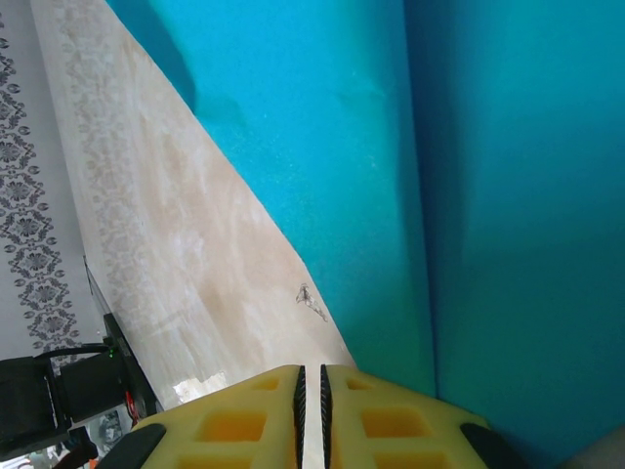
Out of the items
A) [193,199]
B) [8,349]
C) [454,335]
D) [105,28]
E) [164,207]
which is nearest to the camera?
[454,335]

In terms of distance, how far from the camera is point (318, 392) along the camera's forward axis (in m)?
0.11

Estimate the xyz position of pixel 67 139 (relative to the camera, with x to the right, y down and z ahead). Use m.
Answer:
(-0.316, -0.128, 0.491)

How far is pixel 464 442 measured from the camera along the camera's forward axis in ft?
0.19

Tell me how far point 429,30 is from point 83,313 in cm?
78.9

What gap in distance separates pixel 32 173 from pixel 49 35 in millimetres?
248

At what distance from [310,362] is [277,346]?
0.02 metres

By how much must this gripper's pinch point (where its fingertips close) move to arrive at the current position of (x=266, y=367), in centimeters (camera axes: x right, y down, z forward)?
(-1.7, 1.1, 4.4)

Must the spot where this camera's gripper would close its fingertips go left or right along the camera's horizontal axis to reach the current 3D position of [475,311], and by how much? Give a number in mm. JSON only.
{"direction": "right", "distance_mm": 26}

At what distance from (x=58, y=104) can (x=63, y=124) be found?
4.4 cm

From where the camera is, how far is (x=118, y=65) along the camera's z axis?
0.697 feet

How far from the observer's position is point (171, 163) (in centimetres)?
17.4

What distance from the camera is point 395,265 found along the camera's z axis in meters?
0.07

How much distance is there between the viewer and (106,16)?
21.1 centimetres

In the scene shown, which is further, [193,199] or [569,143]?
[193,199]

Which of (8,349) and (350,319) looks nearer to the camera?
(350,319)

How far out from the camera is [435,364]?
71 mm

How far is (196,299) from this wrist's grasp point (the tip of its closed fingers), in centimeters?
10.8

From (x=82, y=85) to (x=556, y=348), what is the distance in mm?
383

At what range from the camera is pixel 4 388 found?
355 mm

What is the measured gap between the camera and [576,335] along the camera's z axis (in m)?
0.05

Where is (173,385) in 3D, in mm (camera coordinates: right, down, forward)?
(-101, 107, 278)

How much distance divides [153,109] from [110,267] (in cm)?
29.5

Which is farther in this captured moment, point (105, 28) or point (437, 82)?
point (105, 28)

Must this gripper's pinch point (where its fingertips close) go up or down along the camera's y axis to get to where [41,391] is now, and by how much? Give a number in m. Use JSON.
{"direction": "down", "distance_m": 0.115}

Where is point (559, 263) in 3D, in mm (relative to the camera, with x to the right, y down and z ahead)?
(32, 3, 50)

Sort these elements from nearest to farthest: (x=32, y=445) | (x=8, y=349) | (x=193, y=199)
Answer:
(x=193, y=199)
(x=32, y=445)
(x=8, y=349)
